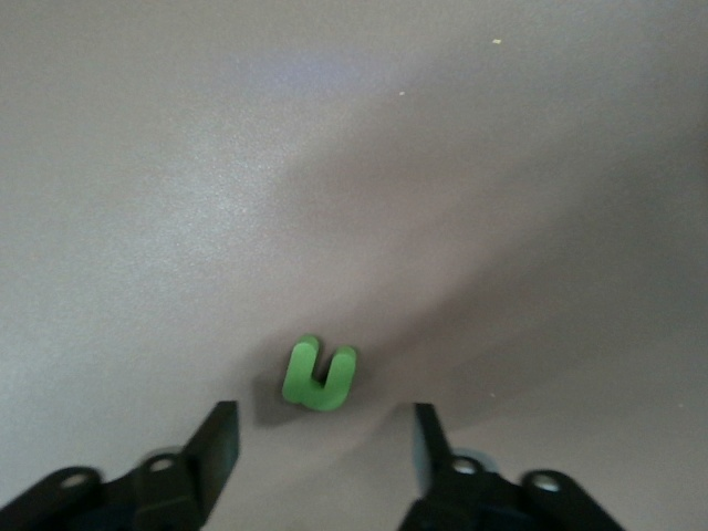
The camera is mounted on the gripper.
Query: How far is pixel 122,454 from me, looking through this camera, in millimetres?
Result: 175 mm
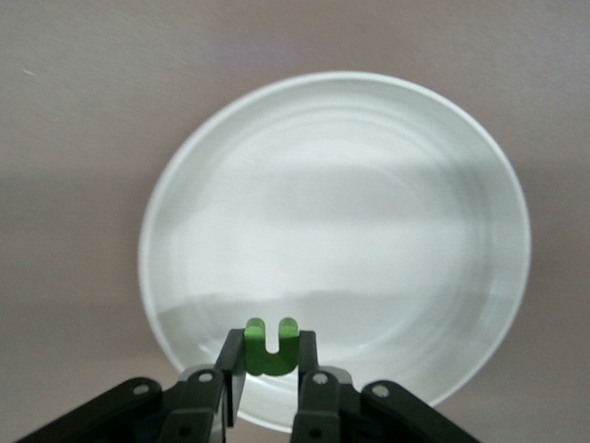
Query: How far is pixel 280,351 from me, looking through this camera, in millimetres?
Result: 145 mm
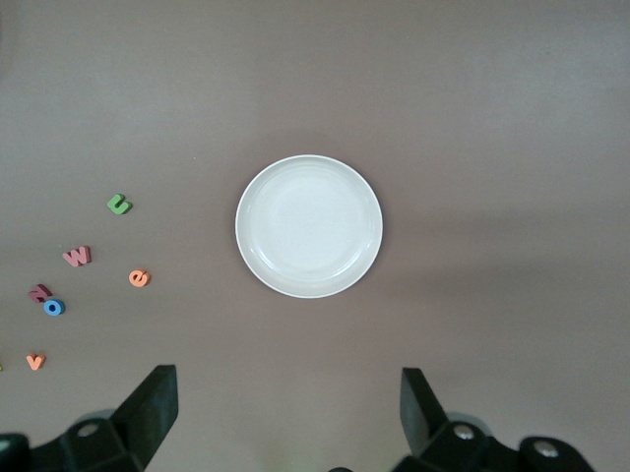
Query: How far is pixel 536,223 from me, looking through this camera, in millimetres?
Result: 534 mm
